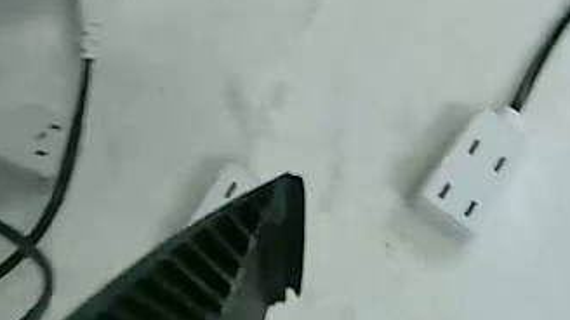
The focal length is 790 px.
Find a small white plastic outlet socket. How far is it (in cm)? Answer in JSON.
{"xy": [459, 192], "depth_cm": 30.9}
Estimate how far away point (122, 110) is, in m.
0.343
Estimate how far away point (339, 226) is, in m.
0.328
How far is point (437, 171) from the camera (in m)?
0.313
